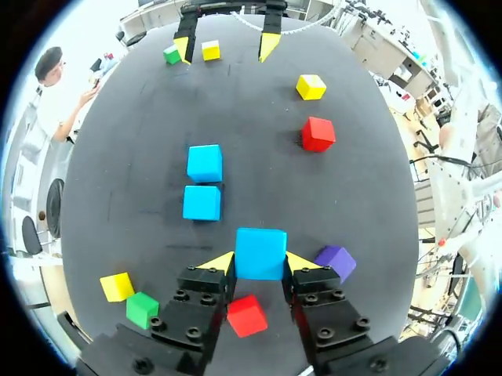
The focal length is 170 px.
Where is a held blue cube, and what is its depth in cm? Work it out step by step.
Position in the image: (260, 251)
Opposite edges: (234, 253), (286, 256)
Span in pixels = √((286 − 234)² + (256 − 253)²) = 52 px
Real span ≈ 3.1 cm
Depth = focal length × real span ÷ span in pixels = 170 × 3.1 ÷ 52 = 10.1 cm
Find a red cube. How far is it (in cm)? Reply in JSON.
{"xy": [247, 316], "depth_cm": 12.0}
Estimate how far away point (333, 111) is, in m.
0.217
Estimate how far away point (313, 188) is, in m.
0.185
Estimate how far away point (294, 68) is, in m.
0.234
